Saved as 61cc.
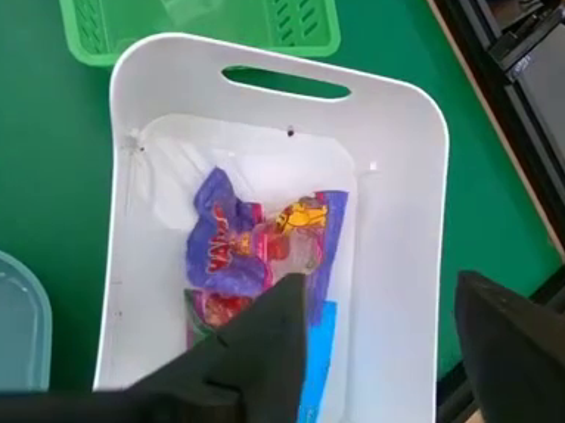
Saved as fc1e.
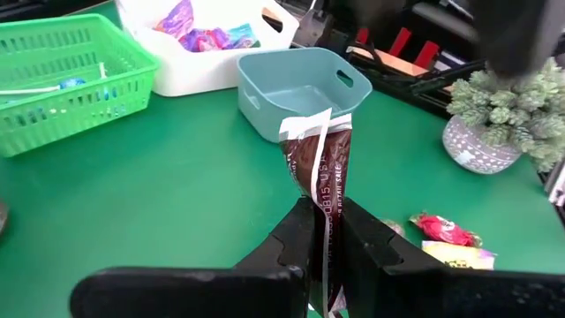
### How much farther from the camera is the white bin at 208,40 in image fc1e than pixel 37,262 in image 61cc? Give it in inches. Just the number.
4.2

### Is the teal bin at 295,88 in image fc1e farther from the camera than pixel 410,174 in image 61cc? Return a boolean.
true

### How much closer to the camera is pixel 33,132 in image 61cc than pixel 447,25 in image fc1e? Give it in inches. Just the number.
16.9

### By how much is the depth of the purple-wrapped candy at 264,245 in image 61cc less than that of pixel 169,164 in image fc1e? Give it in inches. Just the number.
1.5

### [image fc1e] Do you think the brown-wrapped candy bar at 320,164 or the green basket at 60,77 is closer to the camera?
brown-wrapped candy bar

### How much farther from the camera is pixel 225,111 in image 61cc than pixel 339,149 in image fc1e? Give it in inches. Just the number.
5.9

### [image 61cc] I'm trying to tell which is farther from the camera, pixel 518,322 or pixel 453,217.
pixel 453,217

